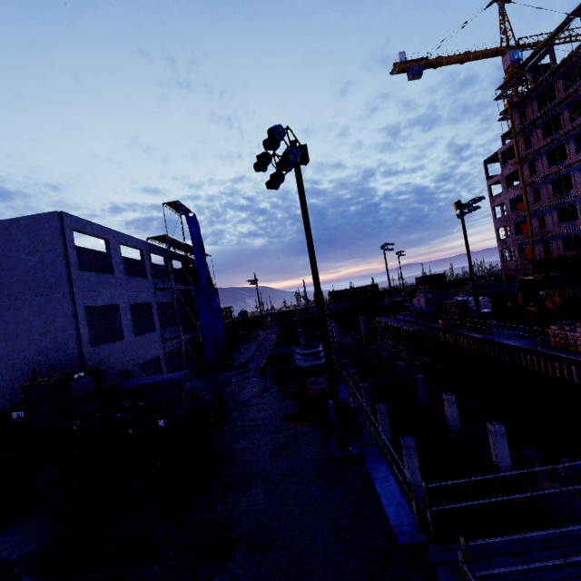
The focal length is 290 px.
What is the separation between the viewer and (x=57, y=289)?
1416 cm

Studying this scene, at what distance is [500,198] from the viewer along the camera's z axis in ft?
165

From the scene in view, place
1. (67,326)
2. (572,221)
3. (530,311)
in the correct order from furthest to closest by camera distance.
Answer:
(572,221)
(530,311)
(67,326)

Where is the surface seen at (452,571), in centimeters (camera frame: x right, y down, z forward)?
(313, 543, 562)

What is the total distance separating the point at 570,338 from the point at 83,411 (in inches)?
958

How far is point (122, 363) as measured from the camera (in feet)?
56.1

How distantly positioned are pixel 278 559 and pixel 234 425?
823 cm

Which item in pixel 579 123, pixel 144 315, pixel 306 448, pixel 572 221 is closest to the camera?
pixel 306 448

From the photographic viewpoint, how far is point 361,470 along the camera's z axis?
30.2 feet

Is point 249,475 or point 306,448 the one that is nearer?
point 249,475

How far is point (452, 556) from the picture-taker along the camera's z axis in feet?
19.4

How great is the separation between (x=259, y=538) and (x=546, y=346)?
20442 millimetres

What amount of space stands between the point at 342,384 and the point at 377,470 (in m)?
8.54

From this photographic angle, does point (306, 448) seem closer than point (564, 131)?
Yes

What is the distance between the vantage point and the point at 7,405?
1412 cm

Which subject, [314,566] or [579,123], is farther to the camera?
[579,123]

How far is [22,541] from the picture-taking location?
851 cm

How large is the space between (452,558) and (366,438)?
5.20 metres

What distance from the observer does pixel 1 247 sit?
46.8ft

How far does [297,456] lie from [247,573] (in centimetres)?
452

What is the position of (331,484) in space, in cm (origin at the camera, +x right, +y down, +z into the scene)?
(125, 585, 877)

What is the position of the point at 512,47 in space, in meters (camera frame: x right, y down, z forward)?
(44.20, -48.35, 57.84)

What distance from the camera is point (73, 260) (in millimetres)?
14586
